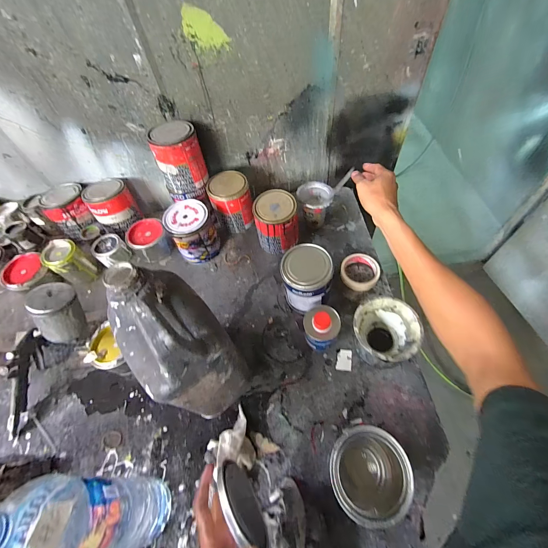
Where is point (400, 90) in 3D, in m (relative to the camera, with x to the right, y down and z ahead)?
(0.327, -0.473, 0.667)

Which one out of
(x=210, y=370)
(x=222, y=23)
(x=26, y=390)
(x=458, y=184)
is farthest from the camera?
(x=458, y=184)

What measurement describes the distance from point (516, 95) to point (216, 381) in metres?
1.945

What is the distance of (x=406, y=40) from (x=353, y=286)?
0.570 metres

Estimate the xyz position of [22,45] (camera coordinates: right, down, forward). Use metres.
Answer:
(-0.475, -0.438, 0.536)

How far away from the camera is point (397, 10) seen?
1.735 feet

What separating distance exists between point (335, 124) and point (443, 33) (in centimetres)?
191.0

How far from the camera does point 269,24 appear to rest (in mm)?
536

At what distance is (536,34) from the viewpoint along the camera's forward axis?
1168 millimetres

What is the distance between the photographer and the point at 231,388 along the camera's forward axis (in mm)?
492

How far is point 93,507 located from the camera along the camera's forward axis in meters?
0.323

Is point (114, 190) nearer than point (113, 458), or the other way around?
point (113, 458)

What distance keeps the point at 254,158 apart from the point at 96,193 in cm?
43.0

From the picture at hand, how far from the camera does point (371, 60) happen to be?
605 millimetres

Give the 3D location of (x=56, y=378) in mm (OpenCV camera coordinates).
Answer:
(-465, 221, 647)

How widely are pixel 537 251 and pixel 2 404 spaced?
1803mm

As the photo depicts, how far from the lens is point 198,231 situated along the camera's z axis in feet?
2.163

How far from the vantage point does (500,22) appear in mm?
1311

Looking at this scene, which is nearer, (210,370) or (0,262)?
(210,370)

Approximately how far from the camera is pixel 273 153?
78.7 cm

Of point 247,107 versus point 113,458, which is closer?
point 113,458

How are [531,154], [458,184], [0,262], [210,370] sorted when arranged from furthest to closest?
[458,184], [531,154], [0,262], [210,370]

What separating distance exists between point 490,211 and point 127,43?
1918 millimetres
